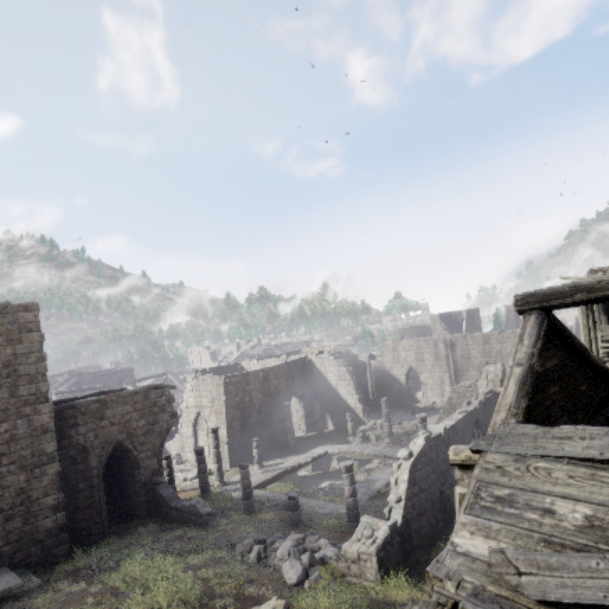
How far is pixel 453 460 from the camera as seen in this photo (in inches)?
363

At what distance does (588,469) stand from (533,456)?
2.11 ft

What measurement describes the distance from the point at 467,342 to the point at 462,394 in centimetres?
1048

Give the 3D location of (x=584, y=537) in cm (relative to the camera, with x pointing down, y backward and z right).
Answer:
(234, -413, 280)

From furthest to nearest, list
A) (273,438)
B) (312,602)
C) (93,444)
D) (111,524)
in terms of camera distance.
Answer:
(273,438)
(111,524)
(93,444)
(312,602)

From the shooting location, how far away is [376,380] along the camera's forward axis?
160ft

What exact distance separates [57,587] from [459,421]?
16.6 meters

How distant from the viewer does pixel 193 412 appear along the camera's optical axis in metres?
37.8

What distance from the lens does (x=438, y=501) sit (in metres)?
18.1

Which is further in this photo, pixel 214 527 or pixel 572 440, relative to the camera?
pixel 214 527

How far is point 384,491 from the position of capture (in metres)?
24.2

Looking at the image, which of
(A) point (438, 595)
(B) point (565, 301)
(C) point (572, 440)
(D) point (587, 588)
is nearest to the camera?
(D) point (587, 588)

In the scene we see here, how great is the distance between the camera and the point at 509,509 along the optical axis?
481 centimetres

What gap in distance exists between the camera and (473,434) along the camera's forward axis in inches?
882

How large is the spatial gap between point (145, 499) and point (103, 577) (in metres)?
7.17

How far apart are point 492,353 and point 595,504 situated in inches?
1517

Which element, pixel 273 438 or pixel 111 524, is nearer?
pixel 111 524

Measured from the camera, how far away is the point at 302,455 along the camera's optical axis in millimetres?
33368

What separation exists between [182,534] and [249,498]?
442cm

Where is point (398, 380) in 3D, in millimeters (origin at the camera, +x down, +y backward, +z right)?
(8275, -46913, 10308)

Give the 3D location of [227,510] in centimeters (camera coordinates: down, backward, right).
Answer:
(1104, -2430, -392)

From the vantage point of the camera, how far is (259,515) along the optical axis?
857 inches

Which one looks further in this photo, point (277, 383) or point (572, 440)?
point (277, 383)
